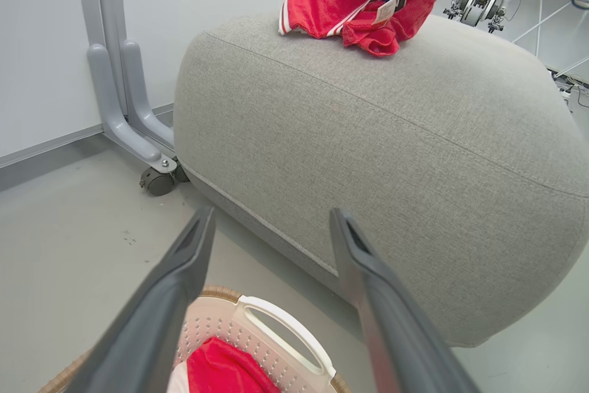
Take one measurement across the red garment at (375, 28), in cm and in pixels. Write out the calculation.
Real span ≈ 8.9 cm
Edges: (343, 30), (419, 27)
Span in pixels = √((419 - 343)² + (30 - 27)²) = 76 px
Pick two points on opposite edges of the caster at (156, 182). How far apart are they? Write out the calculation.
Real span ≈ 6.4 cm
Edges: (141, 178), (172, 188)
Span in pixels = √((172 - 141)² + (188 - 178)²) = 33 px
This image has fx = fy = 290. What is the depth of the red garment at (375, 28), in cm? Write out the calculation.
Distance = focal length × real span / span in pixels = 290 × 8.9 / 76 = 34.0 cm
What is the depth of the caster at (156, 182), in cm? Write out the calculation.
Distance = focal length × real span / span in pixels = 290 × 6.4 / 33 = 56.2 cm
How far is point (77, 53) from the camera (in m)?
0.497
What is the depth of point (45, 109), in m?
0.499
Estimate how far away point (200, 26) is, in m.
0.679
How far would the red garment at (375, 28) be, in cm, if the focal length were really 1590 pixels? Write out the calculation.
Distance = focal length × real span / span in pixels = 1590 × 8.9 / 76 = 186.2 cm
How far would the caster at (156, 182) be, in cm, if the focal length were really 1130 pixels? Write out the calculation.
Distance = focal length × real span / span in pixels = 1130 × 6.4 / 33 = 219.2 cm
